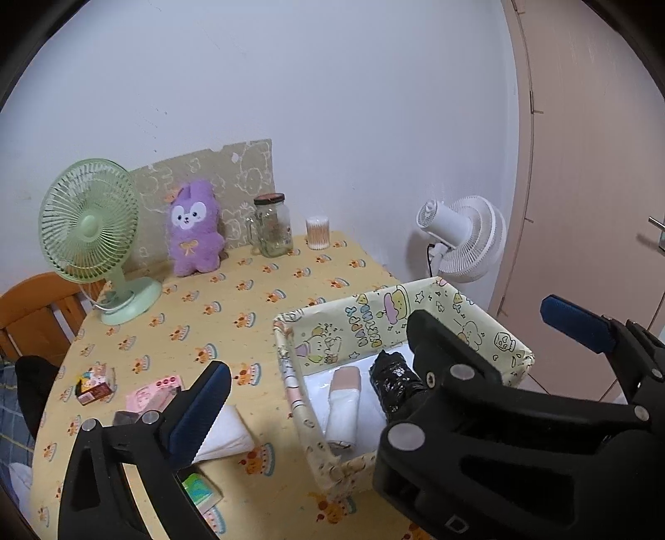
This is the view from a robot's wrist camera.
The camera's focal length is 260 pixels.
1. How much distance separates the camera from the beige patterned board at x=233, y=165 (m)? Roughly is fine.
0.56 m
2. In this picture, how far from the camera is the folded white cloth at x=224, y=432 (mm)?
195 mm
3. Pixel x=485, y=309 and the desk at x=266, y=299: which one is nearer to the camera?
The desk at x=266, y=299
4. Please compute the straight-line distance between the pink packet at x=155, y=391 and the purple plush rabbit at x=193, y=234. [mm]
371 mm
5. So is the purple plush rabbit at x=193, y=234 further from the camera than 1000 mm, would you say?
Nope
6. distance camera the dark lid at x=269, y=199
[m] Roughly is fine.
0.54 m
